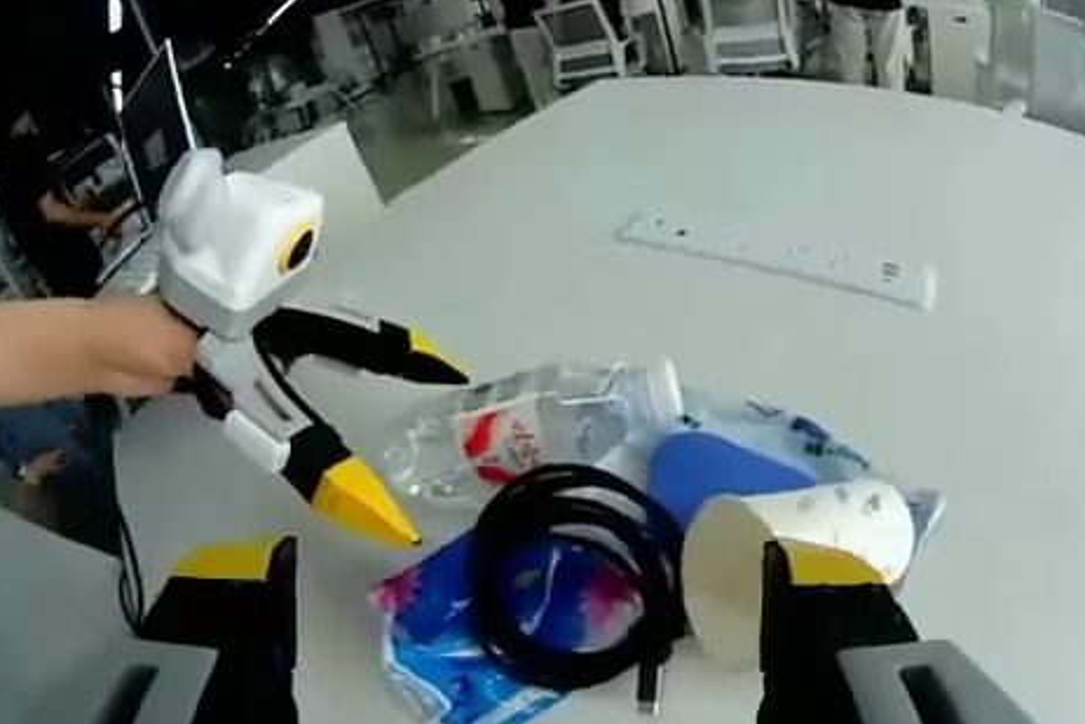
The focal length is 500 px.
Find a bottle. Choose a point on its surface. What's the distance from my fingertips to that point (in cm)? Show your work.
Where the fingertips would meet: pixel (558, 530), depth ≈ 12.8 cm
Bottle: pixel (465, 444), depth ≈ 25.2 cm
Forward = object depth − fingertip depth = 25.2 − 12.8 = 12.4 cm
Right of the fingertips ≈ -3.9 cm
Down from the fingertips ≈ 0.5 cm
Total distance = √(forward² + right² + down²) = √(12.4² + (-3.9)² + 0.5²) = 13.0 cm
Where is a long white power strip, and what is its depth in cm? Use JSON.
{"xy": [870, 275], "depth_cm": 31.9}
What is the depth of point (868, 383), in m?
0.253
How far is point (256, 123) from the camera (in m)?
4.191
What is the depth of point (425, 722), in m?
0.185
